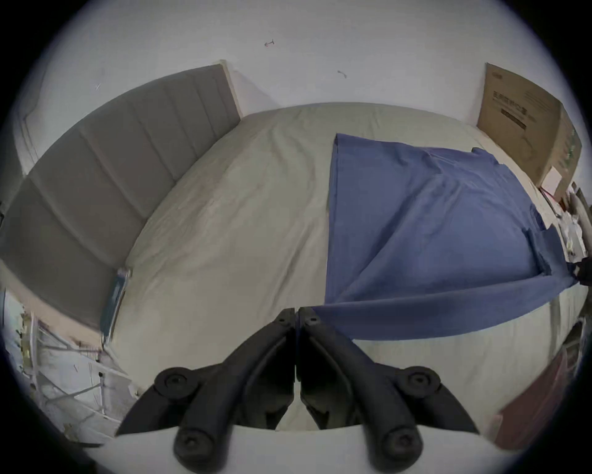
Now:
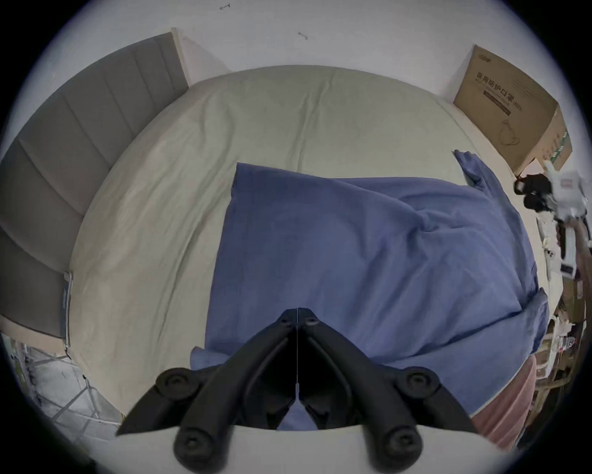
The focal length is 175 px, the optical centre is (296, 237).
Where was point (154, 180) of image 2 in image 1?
[242, 196]
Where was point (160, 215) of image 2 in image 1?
[258, 225]
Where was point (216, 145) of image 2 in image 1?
[300, 172]
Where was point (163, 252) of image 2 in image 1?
[268, 255]
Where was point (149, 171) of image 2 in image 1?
[231, 188]
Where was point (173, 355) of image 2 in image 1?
hidden
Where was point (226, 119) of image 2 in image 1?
[300, 151]
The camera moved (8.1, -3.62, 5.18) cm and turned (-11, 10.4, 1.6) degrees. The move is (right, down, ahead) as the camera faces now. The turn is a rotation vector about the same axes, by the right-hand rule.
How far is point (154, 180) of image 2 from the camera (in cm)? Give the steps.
In image 1: (242, 196)
Lens distortion: too large to triangulate
Estimated depth ≈ 22.8 cm
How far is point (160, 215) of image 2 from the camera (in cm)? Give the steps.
In image 1: (258, 225)
Lens distortion: too large to triangulate
Estimated depth ≈ 19.5 cm
